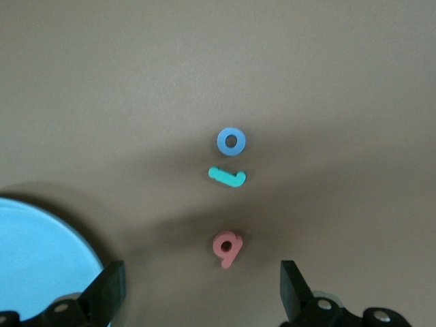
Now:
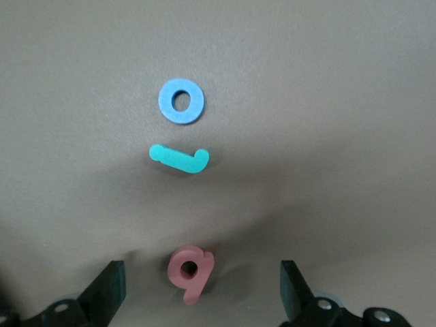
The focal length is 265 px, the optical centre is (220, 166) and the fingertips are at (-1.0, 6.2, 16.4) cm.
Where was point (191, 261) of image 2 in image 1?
[228, 241]
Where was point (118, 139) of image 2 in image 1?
[188, 161]
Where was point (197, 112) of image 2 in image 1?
[241, 149]
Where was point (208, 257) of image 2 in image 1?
[239, 239]
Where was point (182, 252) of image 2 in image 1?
[223, 235]
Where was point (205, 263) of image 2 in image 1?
[237, 243]
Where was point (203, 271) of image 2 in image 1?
[235, 247]
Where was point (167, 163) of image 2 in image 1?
[219, 180]
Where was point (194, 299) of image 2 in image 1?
[228, 265]
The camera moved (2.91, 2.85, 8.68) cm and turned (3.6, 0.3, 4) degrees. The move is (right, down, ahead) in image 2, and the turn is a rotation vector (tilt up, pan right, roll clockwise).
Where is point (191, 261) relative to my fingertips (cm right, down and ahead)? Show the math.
In image 1: (228, 241)
Lens distortion: small
Without the rotation = (228, 241) rotated by (-3.6, -0.3, -4) degrees = (233, 259)
Shift in x = 233 - 191 = 42 px
Pixels from centre = 233 - 220 = 13 px
Depth = (focal length · move right - pixels from centre · move ahead) / shift = (265 · 2.91 - 13 · 8.68) / 42 = (771.15 - 112.84) / 42 = 658.31 / 42 = 15.7 cm
Right of the camera = (x - centre x) · depth / focal length = (191 - 220) · 15.7 / 265 = -1.7 cm
Down from the camera = (y - centre y) · depth / focal length = (261 - 166) · 15.7 / 265 = 5.6 cm
From the fingertips = (right, down, depth) - fingertips = (-1.7, 5.6, 15.7) - (-1.0, 6.2, 16.4) = (-0.7, -0.6, -0.7) cm
Would closing now pinch that exact spot? yes
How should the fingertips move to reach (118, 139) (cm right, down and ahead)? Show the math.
In image 1: (188, 161)
Lens distortion: small
Without the rotation = (188, 161) rotated by (-3.6, -0.3, -4) degrees = (187, 180)
Shift in x = 187 - 118 = 69 px
Pixels from centre = 187 - 220 = -33 px
Depth = (focal length · move right - pixels from centre · move ahead) / shift = (265 · 2.91 - (-33) · 8.68) / 69 = (771.15 - (-286.44)) / 69 = 1057.59 / 69 = 15.3 cm
Right of the camera = (x - centre x) · depth / focal length = (118 - 220) · 15.3 / 265 = -5.9 cm
Down from the camera = (y - centre y) · depth / focal length = (139 - 166) · 15.3 / 265 = -1.6 cm
From the fingertips = (right, down, depth) - fingertips = (-5.9, -1.6, 15.3) - (-1.0, 6.2, 16.4) = (-4.9, -7.8, -1.1) cm
Would closing now pinch that exact spot? no
